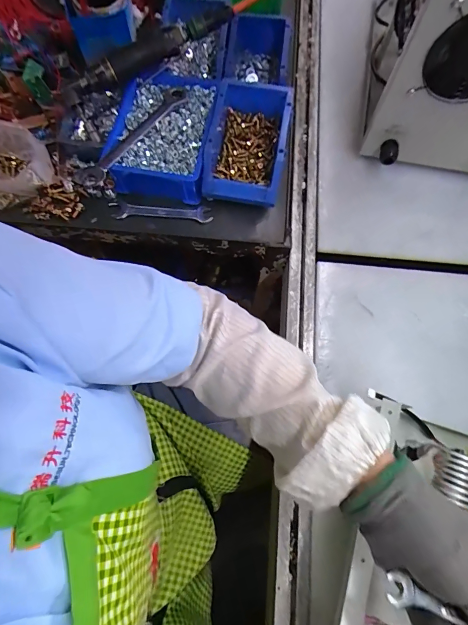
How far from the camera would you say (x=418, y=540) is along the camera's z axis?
22.8 cm

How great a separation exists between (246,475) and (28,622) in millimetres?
424

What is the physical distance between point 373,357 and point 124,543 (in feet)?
1.24

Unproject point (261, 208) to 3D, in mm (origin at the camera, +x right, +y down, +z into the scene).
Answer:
(42, -158, 531)

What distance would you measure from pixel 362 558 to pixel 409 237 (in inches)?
17.71

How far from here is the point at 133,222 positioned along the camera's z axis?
0.54 meters

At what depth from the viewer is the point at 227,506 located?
94.4 centimetres

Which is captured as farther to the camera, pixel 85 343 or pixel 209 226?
pixel 209 226

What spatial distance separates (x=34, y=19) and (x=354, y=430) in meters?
0.85

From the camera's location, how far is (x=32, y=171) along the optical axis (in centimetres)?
49.1

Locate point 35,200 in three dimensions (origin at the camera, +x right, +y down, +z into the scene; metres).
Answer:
(-0.305, -0.172, 0.539)

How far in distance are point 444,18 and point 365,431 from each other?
45.0 cm

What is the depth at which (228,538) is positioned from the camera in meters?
0.93

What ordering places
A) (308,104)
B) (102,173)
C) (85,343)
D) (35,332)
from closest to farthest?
1. (35,332)
2. (85,343)
3. (102,173)
4. (308,104)

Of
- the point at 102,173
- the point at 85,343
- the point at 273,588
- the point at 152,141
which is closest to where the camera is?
the point at 85,343

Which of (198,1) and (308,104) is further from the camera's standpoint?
(308,104)

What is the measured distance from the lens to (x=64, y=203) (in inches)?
21.52

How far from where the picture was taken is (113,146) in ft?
1.70

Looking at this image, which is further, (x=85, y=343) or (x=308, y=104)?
(x=308, y=104)

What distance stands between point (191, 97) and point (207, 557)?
694 millimetres

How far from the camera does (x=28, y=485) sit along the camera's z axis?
0.19 m

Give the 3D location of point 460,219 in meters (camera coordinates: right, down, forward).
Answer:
(0.363, -0.150, 0.562)

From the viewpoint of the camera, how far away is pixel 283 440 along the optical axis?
0.29m
